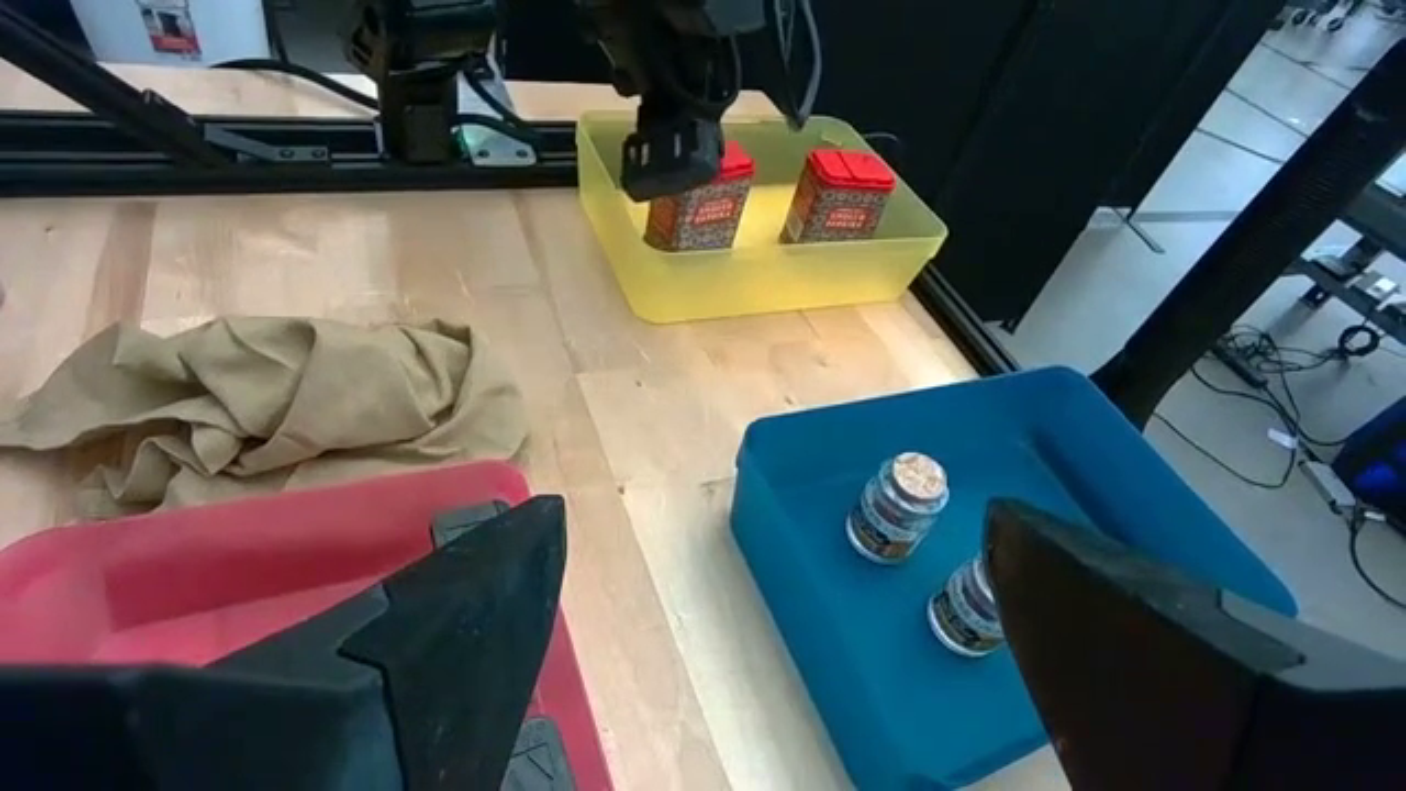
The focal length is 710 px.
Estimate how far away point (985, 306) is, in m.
1.893
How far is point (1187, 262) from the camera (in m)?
2.547
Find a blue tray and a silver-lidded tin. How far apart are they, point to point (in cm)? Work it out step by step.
Blue tray: at (930, 717), depth ~ 34.9 cm
Silver-lidded tin: at (890, 519), depth ~ 38.0 cm
Difference across the image ~ 9.4 cm
Depth difference = 38.0 - 34.9 = 3.1 cm
Straight-line distance = sqrt(difference across the image**2 + depth difference**2) = sqrt(9.4**2 + 3.1**2) = 9.9 cm
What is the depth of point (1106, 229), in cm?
258.4
